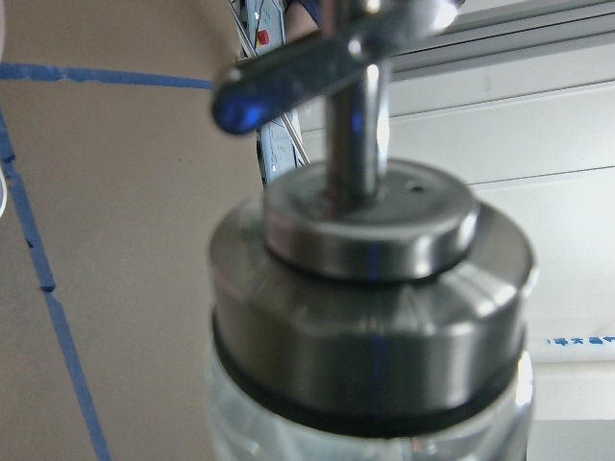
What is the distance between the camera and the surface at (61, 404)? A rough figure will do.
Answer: I'd say 27 centimetres.
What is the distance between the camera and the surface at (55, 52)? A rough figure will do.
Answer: I'd say 29 centimetres.
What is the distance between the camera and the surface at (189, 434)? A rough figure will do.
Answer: I'd say 39 centimetres.
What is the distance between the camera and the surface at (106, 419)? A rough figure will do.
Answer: I'd say 30 centimetres.
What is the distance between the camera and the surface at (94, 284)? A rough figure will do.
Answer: I'd say 30 centimetres.
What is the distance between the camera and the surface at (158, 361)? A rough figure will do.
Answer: I'd say 36 centimetres.
